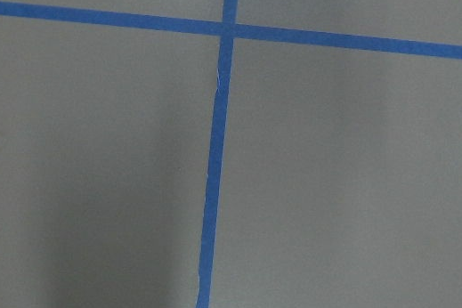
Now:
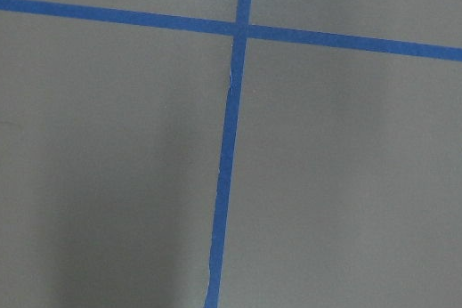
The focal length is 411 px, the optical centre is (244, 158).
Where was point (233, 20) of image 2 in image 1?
[219, 20]
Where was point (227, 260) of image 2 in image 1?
[217, 266]
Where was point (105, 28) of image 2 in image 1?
[88, 31]
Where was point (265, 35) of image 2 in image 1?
[253, 34]
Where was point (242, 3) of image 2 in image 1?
[229, 2]
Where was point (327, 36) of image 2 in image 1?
[316, 34]
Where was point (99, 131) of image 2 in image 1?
[83, 136]
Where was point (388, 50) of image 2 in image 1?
[380, 48]
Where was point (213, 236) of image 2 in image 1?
[202, 242]
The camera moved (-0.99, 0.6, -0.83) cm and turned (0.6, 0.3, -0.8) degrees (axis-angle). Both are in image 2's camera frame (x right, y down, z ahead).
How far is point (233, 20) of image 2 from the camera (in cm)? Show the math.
Same point in image 1: (219, 20)
Lens distortion: small
Without the rotation = (219, 20) rotated by (-0.6, -0.3, 0.8) degrees = (219, 24)
Disparity in x = 219 - 233 = -14 px
Pixels from centre = 219 - 244 = -25 px
Depth = (focal length * move right - pixels from centre * move ahead) / disparity = (411 * (-0.99) - (-25) * (-0.83)) / (-14) = (-406.89 - 20.75) / (-14) = -427.64 / (-14) = 30.5 cm
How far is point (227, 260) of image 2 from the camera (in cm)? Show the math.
Same point in image 1: (217, 266)
Lens distortion: small
Without the rotation = (217, 266) rotated by (-0.6, -0.3, 0.8) degrees = (213, 270)
Disparity in x = 213 - 227 = -14 px
Pixels from centre = 213 - 244 = -31 px
Depth = (focal length * move right - pixels from centre * move ahead) / disparity = (411 * (-0.99) - (-31) * (-0.83)) / (-14) = (-406.89 - 25.73) / (-14) = -432.62 / (-14) = 30.9 cm
